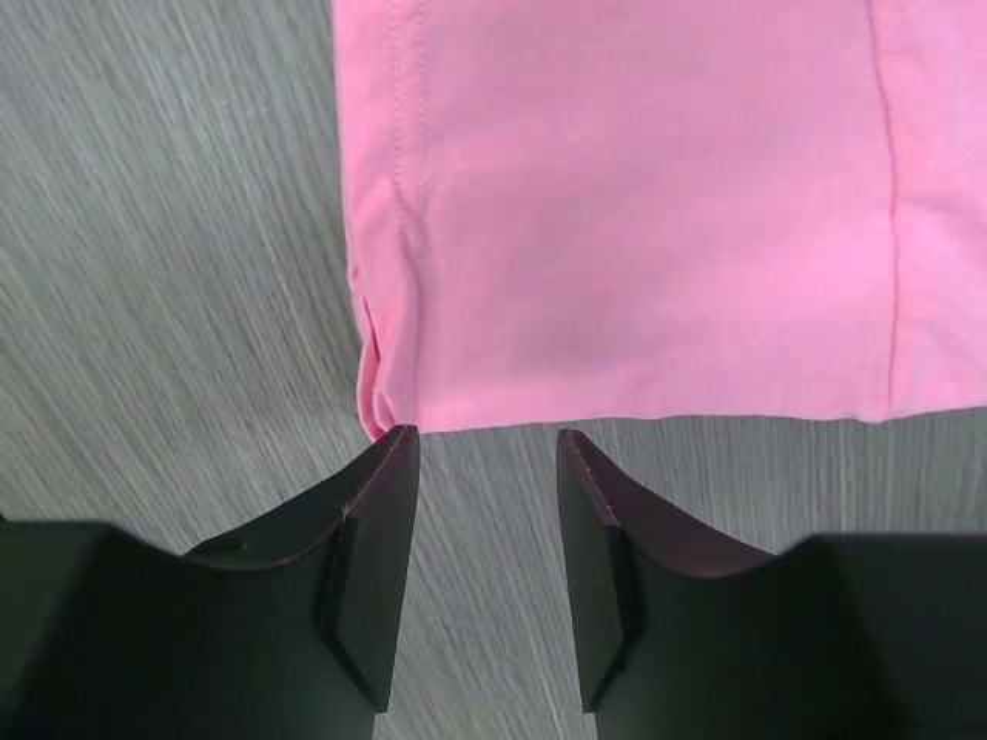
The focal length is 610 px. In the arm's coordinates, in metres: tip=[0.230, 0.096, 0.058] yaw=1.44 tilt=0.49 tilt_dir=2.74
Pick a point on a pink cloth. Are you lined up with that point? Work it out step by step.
Pink cloth: at (642, 208)
Spot straight below the gripper: (468, 373)
Error right in the image ~ 0.051 m
Error up in the image ~ 0.049 m
Image right, in the arm's axes = (cos(yaw), sin(yaw)) = (cos(1.44), sin(1.44)) = (0.130, 0.991)
Image up, in the arm's axes = (-sin(yaw), cos(yaw)) = (-0.991, 0.130)
Move = error right * image right + error up * image up = 0.051 * (0.130, 0.991) + 0.049 * (-0.991, 0.130) = (-0.042, 0.057) m
New position = tip + move = (0.230, 0.096) + (-0.042, 0.057) = (0.188, 0.153) m
Distance to move = sqrt((-0.042)**2 + 0.057**2) = 0.071 m
Lined up (within 0.02 m)? 0.071 >= 0.02, so no
